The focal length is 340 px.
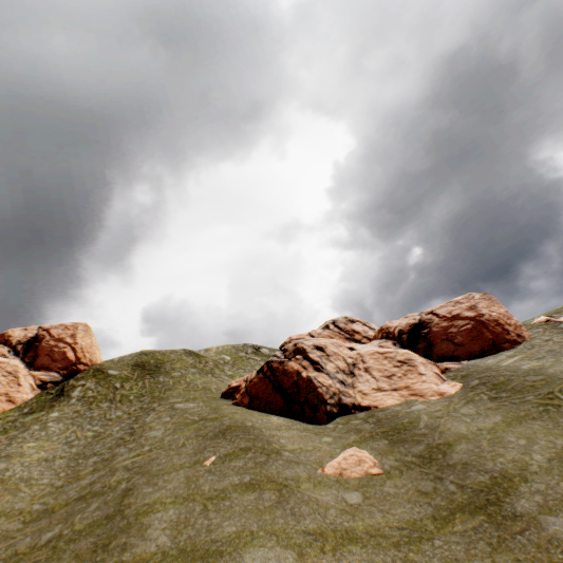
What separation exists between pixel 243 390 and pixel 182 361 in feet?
54.3

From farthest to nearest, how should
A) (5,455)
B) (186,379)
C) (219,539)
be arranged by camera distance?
1. (186,379)
2. (5,455)
3. (219,539)

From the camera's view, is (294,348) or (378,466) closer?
(378,466)

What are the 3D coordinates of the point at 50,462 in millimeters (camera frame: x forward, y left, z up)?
(21795, 15695, -12428)

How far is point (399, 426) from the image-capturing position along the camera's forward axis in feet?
59.6

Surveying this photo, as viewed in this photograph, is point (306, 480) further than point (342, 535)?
Yes

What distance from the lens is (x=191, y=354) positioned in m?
44.3

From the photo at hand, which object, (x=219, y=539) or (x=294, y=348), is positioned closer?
(x=219, y=539)

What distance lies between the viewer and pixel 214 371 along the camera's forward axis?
40.5 metres

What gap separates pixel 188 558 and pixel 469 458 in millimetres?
11242

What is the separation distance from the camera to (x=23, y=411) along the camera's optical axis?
32.6 meters

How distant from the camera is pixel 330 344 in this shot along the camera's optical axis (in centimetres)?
2918

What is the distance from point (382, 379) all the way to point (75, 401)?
29663 mm

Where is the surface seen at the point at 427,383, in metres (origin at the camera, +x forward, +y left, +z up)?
(21.90, -9.50, -6.89)

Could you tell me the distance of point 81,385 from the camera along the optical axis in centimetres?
3538

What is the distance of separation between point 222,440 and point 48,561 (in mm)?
9178

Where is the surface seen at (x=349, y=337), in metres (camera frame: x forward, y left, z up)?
(49.74, -9.94, -8.73)

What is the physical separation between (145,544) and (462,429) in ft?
47.0

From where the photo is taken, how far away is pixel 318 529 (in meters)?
11.2

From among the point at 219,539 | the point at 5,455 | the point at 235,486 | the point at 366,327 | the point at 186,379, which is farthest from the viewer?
the point at 366,327

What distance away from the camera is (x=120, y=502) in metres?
14.6

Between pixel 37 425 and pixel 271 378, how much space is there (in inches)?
846

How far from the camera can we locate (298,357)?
27.5 meters
